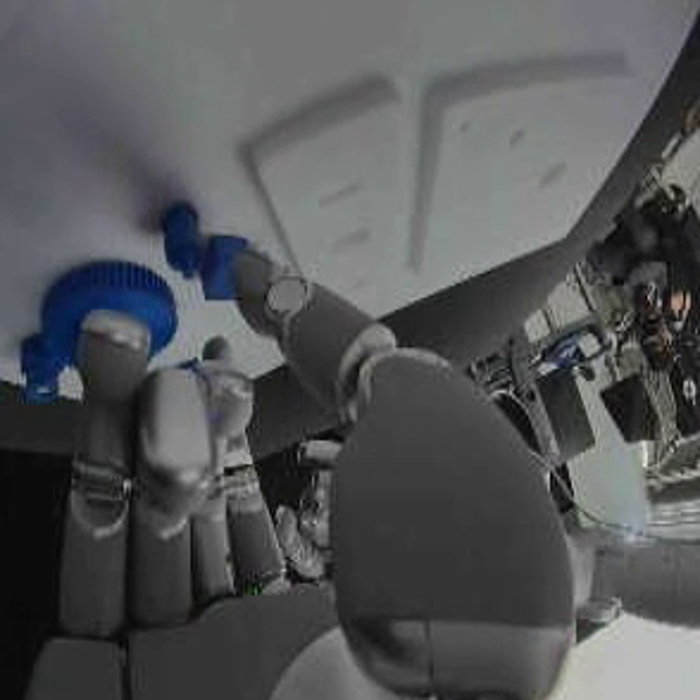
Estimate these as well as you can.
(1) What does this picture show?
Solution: It shows a grey robotic hand close to several blue parts on a pale surface, with a cluttered room behind.
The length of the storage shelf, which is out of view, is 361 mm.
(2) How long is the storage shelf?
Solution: The storage shelf is 361 mm long.
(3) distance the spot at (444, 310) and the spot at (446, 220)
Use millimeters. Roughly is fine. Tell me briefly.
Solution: Best guess: 144 mm.
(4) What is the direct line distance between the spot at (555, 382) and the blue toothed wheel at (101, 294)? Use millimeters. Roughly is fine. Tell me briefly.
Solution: That's roughly 1475 mm.
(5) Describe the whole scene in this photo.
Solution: A grey robotic hand with jointed fingers reaches toward blue parts, including a round one with a ridged edge, against a pale surface. The pale surface has raised or recessed outlines on it. To the right, beyond its dark edge, is a cluttered background with cables and equipment.
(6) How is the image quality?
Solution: Slightly blurry, with muted colours.
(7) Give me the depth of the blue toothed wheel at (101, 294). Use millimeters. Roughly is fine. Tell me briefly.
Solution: 92 mm, roughly.
